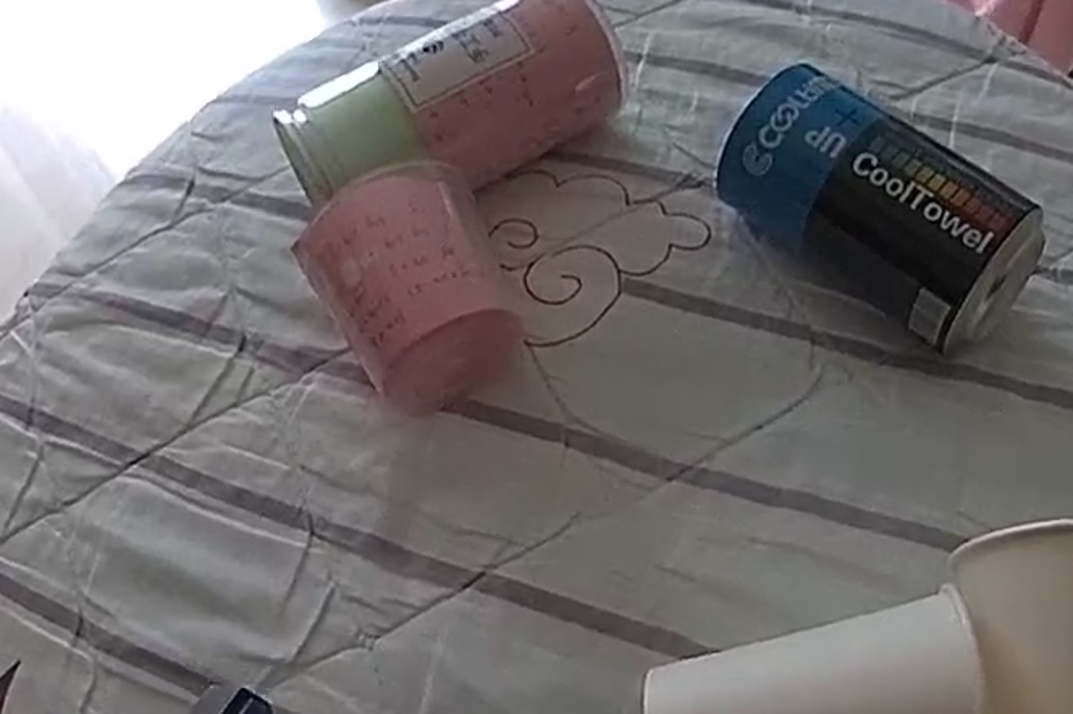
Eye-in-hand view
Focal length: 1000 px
Operator: The blue-black CoolTowel can @ (829,172) should sit in the middle of the final image. Trimming is not allowed, only adding canvas: which side, left or right? Format: JSON
Robot: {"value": "right"}
Operator: Seen from the camera, does reaching the pink cup @ (398,259) from its right put the hand between the blue-black CoolTowel can @ (829,172) and the pink cup @ (398,259)? Format: JSON
Robot: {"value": "yes"}
